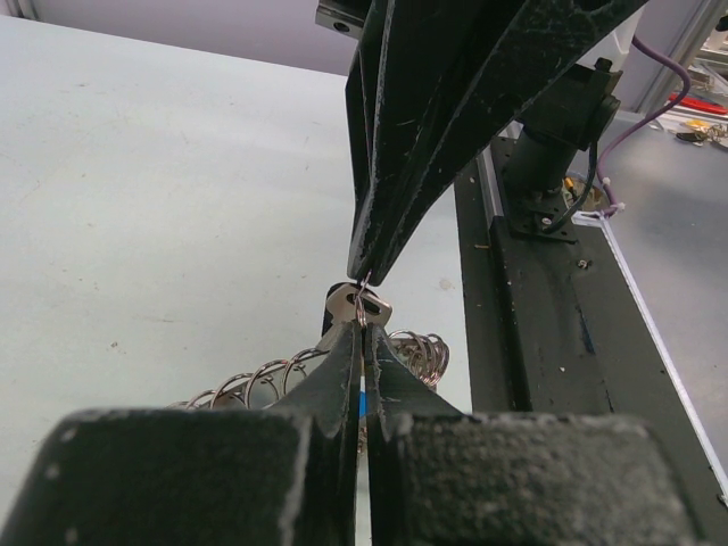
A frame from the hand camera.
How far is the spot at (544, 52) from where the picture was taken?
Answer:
0.105 m
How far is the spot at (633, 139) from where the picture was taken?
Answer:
0.660 m
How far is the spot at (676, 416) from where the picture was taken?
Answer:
0.316 m
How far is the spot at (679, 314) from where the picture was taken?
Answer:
0.399 m
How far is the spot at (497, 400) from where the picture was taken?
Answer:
0.317 m
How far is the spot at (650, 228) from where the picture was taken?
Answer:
0.493 m
